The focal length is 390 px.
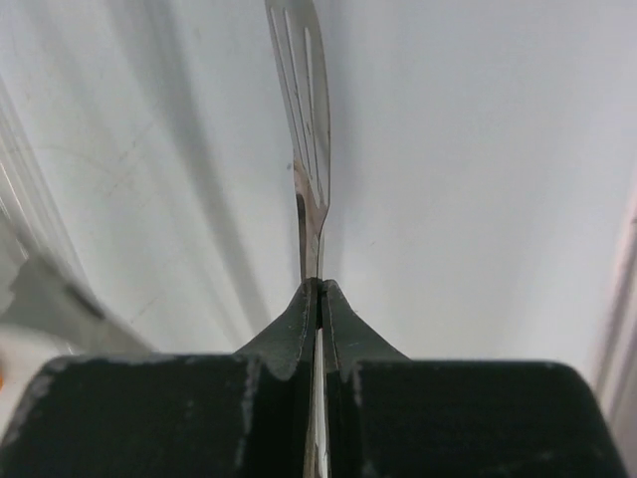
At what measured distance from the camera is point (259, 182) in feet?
0.594

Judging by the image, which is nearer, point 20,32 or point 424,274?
point 20,32

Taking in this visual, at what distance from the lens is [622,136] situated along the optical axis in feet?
0.562

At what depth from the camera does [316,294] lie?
122 millimetres

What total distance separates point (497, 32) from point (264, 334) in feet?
0.479

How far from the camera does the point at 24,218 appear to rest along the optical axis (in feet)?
0.622

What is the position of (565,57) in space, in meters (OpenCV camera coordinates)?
(0.099, -0.075, 0.156)

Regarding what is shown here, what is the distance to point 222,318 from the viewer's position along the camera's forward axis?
21.8 cm

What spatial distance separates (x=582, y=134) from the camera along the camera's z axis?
171 millimetres

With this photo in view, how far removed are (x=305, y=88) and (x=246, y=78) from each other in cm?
2.4

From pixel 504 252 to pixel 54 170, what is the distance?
0.727ft

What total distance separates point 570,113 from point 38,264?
0.877 feet

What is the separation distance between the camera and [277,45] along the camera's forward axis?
15.4 cm

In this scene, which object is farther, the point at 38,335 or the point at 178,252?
the point at 38,335

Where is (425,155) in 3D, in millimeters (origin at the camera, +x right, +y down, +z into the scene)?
(46, -39, 175)

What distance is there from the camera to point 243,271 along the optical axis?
0.204 metres

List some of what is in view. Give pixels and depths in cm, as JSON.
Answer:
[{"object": "pale table", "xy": [478, 150], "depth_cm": 17.4}]
